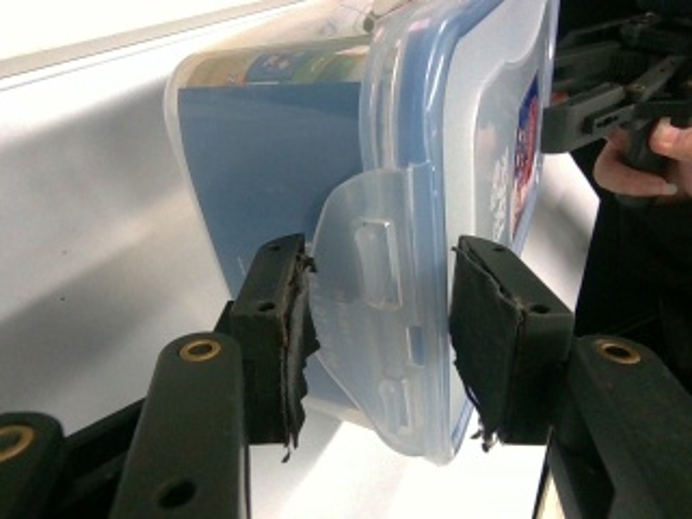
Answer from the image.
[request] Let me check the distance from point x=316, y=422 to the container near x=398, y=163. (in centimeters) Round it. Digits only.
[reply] 12
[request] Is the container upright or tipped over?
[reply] Tipped on its side
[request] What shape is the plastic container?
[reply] It is a box shape with rounded corners.
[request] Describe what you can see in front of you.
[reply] A clear plastic container with a blue tint and a clip-on lid is tipped on its side between my two black gripper jaws. Behind it is a pale, whitish surface with soft shadows. On the right, a person's hand is visible next to another black gripper-like device.
